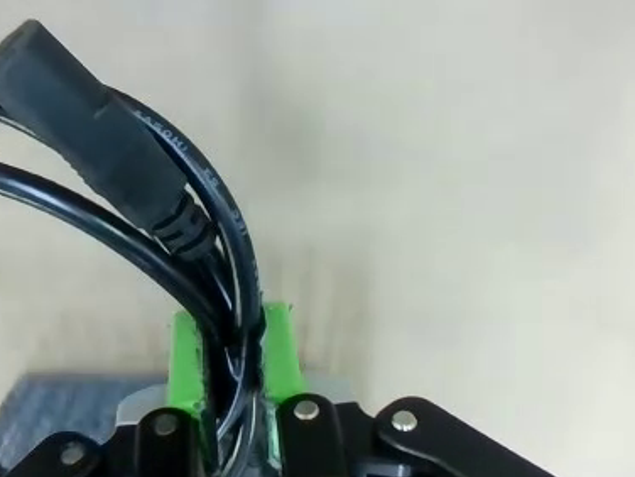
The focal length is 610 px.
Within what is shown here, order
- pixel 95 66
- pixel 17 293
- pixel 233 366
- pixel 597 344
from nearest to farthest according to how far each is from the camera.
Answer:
1. pixel 233 366
2. pixel 95 66
3. pixel 17 293
4. pixel 597 344

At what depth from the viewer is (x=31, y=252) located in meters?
0.30

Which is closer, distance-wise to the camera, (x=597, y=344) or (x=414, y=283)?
(x=414, y=283)

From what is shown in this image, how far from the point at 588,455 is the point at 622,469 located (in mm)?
49

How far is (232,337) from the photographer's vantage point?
142 millimetres

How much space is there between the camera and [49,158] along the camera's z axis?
0.27 m

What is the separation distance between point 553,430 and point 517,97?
0.788 feet

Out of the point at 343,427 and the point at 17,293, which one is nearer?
the point at 343,427

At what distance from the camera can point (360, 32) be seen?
248 millimetres

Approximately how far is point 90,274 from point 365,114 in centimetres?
16.4

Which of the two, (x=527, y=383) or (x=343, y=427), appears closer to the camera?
(x=343, y=427)

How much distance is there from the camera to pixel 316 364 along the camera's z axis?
1.131ft

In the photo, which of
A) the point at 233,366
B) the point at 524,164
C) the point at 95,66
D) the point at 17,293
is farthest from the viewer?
the point at 17,293

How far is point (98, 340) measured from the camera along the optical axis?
0.33 metres

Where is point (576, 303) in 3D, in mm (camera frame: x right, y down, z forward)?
(149, 38, 330)

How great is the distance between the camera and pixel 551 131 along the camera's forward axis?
0.28 m

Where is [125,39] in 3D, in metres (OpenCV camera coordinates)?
(-0.081, -0.085, 0.244)

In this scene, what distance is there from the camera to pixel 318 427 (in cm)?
10.3

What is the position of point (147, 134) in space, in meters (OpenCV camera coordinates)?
(-0.031, -0.019, 0.107)

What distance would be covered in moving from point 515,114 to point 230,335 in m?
0.19

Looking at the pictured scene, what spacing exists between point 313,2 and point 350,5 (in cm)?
1.6

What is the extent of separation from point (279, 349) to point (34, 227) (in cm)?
21.2

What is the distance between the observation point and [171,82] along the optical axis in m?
0.26
